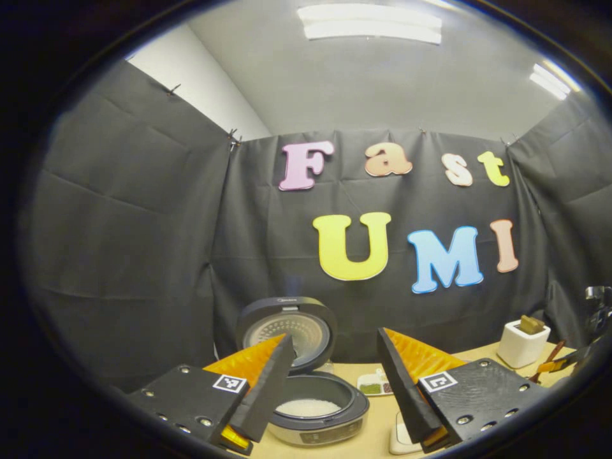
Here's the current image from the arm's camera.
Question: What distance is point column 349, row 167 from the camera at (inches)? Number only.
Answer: 42.1

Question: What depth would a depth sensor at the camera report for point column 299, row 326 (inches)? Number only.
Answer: 17.7

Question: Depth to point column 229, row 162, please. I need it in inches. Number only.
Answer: 50.9

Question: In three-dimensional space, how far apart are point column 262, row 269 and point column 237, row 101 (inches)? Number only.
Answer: 100.8

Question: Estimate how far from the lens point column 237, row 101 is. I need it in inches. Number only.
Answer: 83.5

